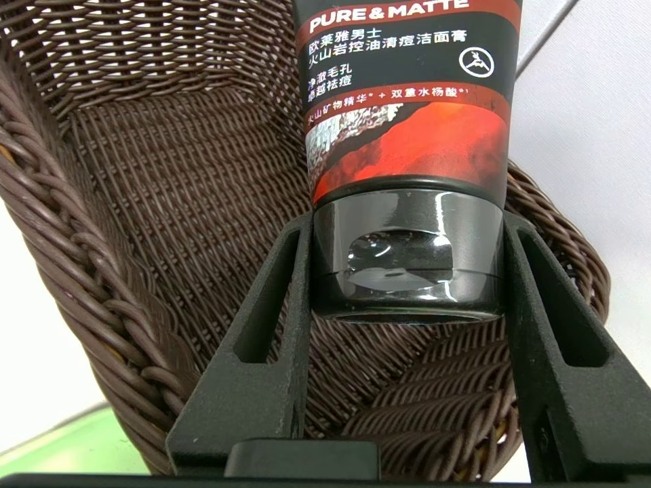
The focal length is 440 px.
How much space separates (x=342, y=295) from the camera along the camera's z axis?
0.291ft

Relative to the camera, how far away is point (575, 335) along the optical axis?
0.08m

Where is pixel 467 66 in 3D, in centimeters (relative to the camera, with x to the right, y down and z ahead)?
(2.9, -3.7, 8.8)

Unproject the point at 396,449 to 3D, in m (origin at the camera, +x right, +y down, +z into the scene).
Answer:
(0.025, 0.070, 0.149)

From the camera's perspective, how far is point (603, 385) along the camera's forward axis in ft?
0.21

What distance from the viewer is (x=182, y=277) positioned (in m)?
0.23

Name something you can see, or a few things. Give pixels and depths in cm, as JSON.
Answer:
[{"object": "tube", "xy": [410, 95], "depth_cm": 8.9}]

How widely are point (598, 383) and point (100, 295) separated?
11.6 cm

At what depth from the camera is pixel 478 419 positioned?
13.3 centimetres

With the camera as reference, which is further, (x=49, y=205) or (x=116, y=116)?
(x=116, y=116)

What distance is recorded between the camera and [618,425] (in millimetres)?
58

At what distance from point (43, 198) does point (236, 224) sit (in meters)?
0.13

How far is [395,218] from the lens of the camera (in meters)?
0.09

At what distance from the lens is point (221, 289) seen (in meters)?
0.23

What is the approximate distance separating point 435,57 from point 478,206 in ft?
0.10

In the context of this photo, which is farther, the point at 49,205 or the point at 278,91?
the point at 278,91

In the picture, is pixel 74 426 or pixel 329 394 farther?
pixel 329 394

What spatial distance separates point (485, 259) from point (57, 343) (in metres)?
0.19
